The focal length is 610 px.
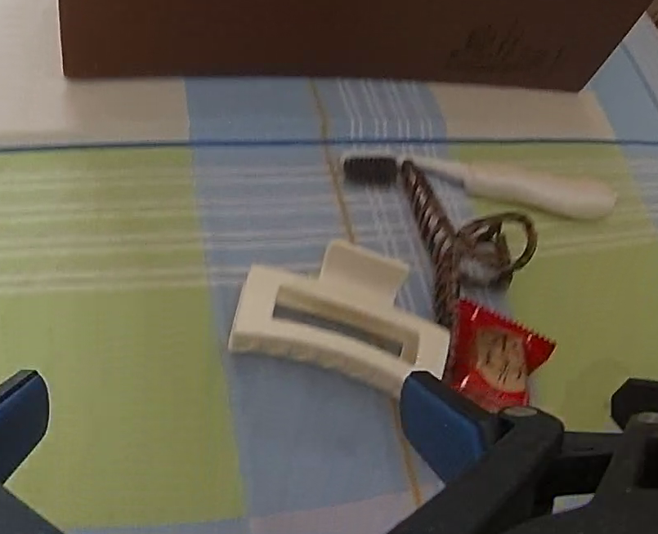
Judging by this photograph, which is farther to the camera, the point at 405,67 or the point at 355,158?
the point at 405,67

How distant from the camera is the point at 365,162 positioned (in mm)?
303

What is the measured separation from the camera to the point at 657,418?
0.315 feet

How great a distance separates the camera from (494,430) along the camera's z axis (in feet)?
0.348

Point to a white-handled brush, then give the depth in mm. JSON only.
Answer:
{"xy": [523, 189], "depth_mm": 325}

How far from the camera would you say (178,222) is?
265 mm

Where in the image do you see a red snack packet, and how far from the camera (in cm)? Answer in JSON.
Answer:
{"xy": [499, 354], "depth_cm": 25.1}

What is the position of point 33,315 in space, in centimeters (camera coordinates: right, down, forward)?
(-11.8, 2.1, 22.5)

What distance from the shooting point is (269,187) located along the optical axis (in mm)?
287

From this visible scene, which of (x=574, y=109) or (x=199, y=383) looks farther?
(x=574, y=109)

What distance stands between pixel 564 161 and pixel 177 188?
9.39 inches

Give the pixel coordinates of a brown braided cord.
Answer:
(463,233)

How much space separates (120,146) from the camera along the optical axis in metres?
0.272

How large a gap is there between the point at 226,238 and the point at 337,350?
0.076 m

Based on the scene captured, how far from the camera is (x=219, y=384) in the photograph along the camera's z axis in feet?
0.779

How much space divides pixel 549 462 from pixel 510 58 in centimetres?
30.6

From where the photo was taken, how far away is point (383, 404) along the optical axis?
0.254 meters

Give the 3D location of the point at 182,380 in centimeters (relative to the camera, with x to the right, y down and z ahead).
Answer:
(-5.7, 4.5, 23.4)

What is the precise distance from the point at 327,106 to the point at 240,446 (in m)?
0.184

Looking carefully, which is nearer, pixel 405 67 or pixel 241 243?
pixel 241 243
